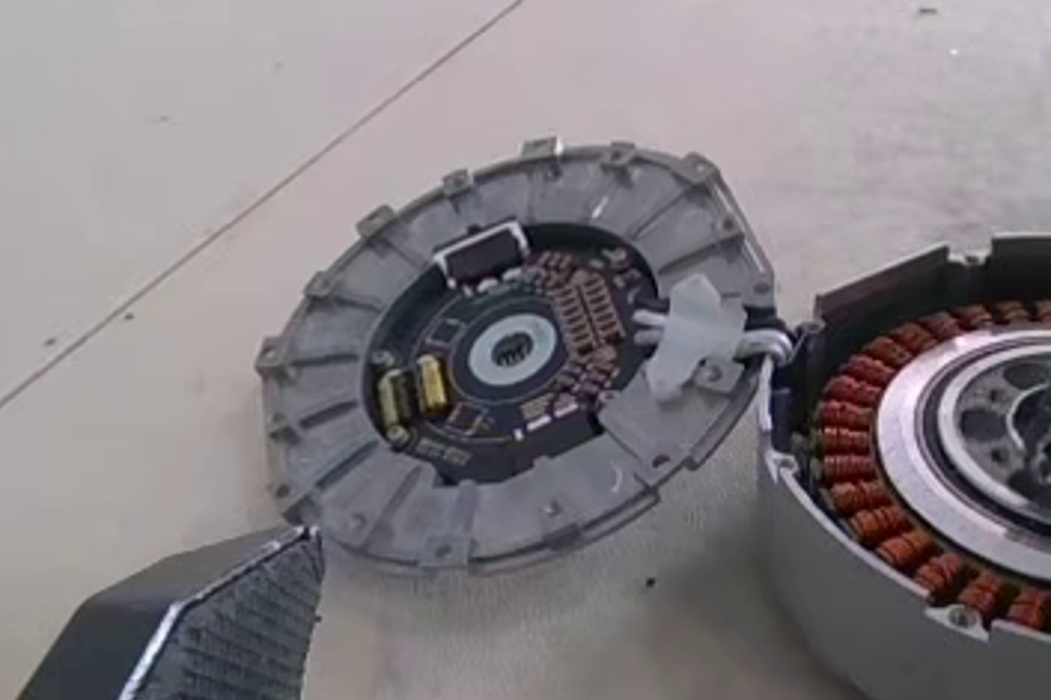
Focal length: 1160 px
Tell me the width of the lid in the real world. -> 8.8 centimeters
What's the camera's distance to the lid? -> About 19.0 centimeters.
